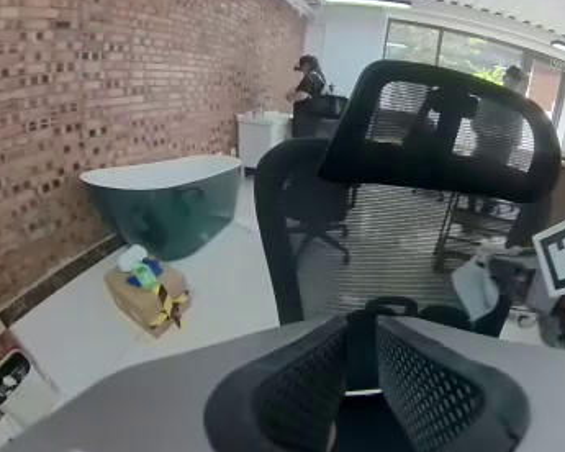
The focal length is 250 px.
Pick the farther one: the spot at pixel x=459, y=105 or the spot at pixel x=539, y=7. spot at pixel x=539, y=7
How far would I have to move to get from the spot at pixel x=341, y=231 to the spot at pixel x=431, y=99 in a straight line? Give it in centimetres. Digits only. 21.2
Depth comparison between the spot at pixel x=446, y=17 and the spot at pixel x=375, y=100: which is farther? spot at pixel x=446, y=17
What distance separates the spot at pixel x=431, y=99 from the camera? Give it in centimetres. Digits only. 22.3
Let me know the depth of the spot at pixel x=321, y=28. Give it in centimetres. Digits only. 304.2
the spot at pixel x=341, y=231 further than 50 centimetres from cam
(Y/N) N
Quick check: how far is the spot at pixel x=539, y=7 from the spot at pixel x=321, y=28? Give it in centimetres. Digits only. 305.3
